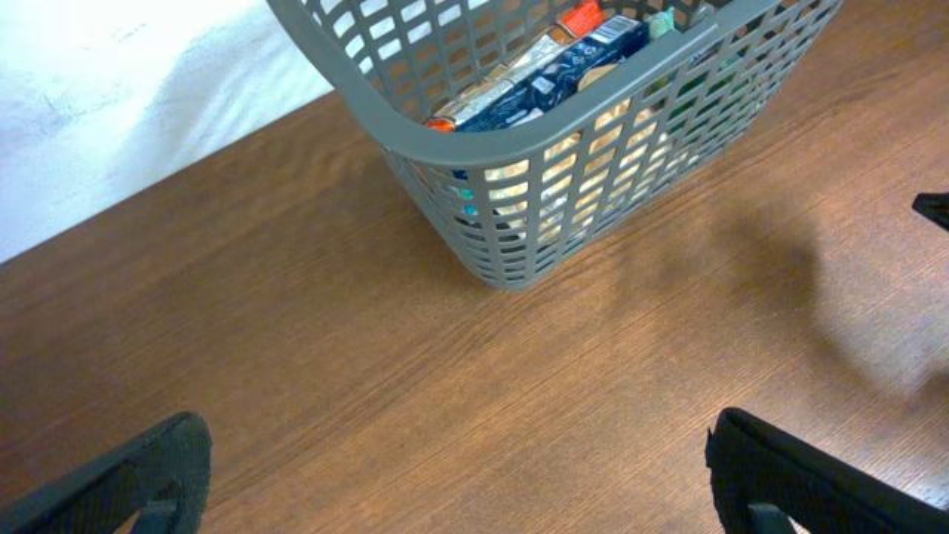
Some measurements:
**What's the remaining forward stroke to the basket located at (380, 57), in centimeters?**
43.4

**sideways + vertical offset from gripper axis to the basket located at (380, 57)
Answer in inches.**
3.6 to the left; 2.0 up

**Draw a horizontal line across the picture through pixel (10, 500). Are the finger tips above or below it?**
above

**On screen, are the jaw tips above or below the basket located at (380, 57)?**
below

